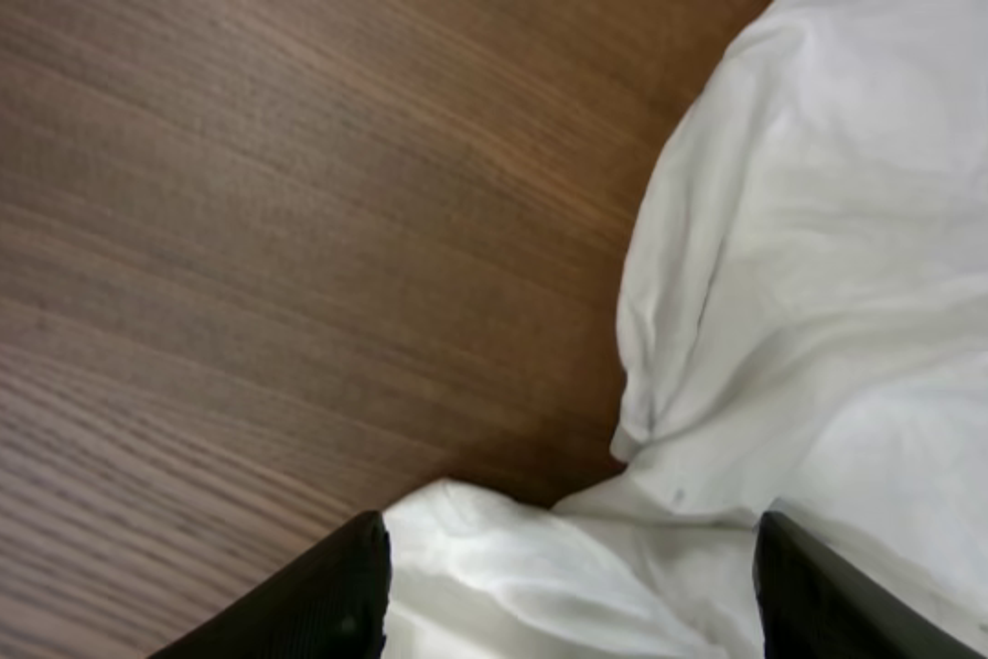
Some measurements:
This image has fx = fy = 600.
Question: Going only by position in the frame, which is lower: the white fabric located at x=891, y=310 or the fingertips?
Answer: The fingertips.

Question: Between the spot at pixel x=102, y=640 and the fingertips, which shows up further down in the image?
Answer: The spot at pixel x=102, y=640.

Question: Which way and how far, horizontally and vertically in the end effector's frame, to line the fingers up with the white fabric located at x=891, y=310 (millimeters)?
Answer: 121 millimetres to the right, 21 millimetres down.

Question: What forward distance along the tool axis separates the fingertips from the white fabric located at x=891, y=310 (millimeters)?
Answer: 137 millimetres.

